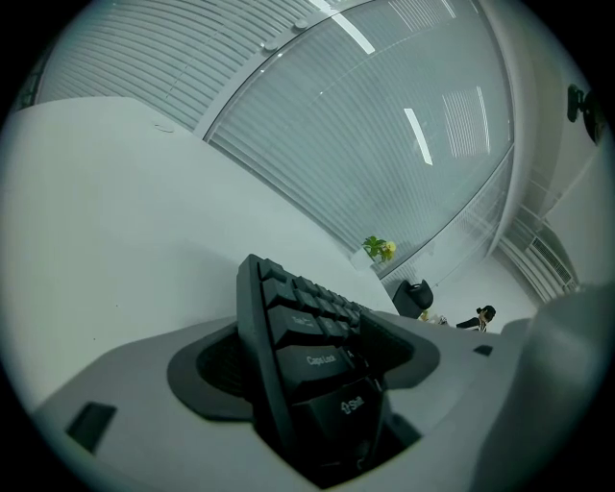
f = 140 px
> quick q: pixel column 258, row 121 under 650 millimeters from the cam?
yes
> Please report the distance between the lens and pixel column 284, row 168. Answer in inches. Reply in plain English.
The z-distance from the camera to pixel column 284, row 168 is 14.8 inches.
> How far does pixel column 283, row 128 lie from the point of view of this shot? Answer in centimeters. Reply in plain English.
The depth of pixel column 283, row 128 is 30.9 centimeters.
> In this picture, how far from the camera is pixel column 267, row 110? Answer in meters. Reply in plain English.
The distance between the lens and pixel column 267, row 110 is 0.274 meters.
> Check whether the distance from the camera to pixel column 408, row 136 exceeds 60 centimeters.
no
